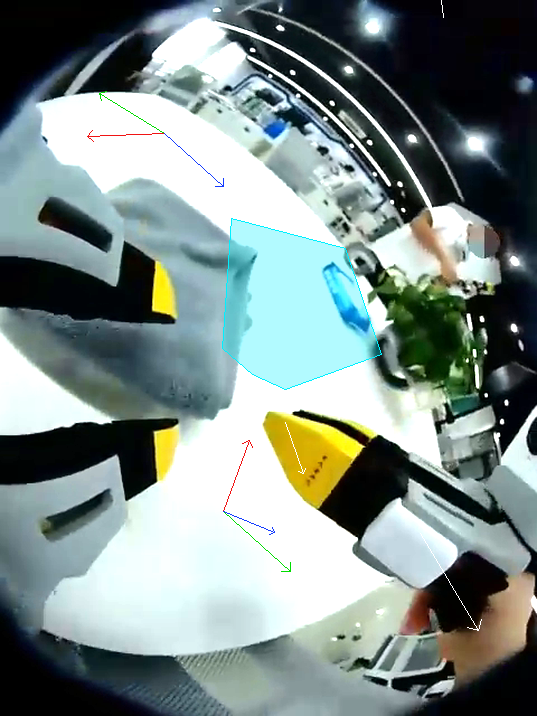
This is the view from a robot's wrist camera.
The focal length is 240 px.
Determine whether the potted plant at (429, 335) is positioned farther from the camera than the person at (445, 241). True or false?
False
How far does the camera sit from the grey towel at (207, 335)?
15.5 centimetres
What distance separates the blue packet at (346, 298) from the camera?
49.5 centimetres
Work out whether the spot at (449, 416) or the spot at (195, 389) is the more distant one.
The spot at (449, 416)
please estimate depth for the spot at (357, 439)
10.9 centimetres
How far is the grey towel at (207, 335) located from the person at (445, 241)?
142.4 centimetres
